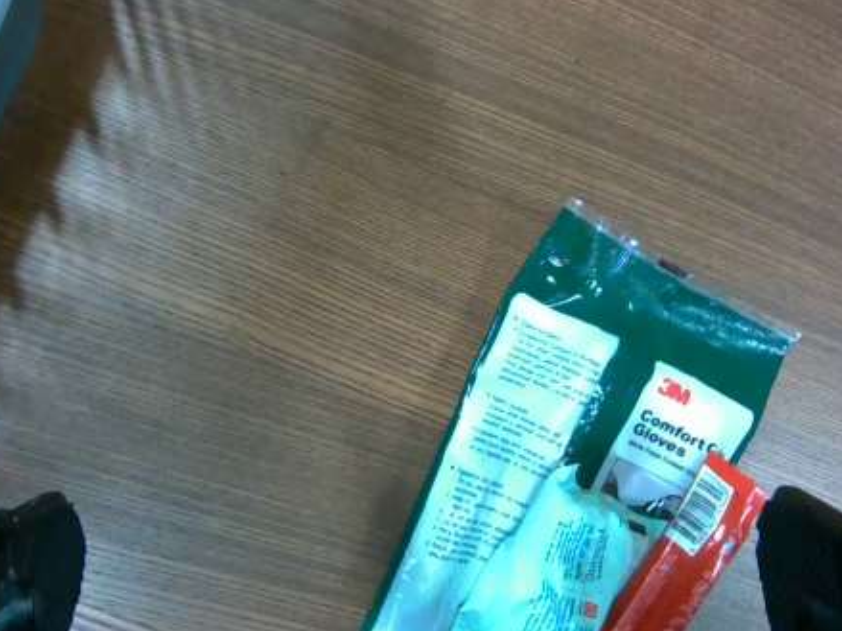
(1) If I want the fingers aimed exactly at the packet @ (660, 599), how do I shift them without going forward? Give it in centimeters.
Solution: right: 9 cm, down: 13 cm
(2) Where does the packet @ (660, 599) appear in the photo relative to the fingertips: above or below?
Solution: below
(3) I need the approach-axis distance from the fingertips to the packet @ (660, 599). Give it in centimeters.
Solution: ~9 cm
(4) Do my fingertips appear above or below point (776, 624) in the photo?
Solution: above
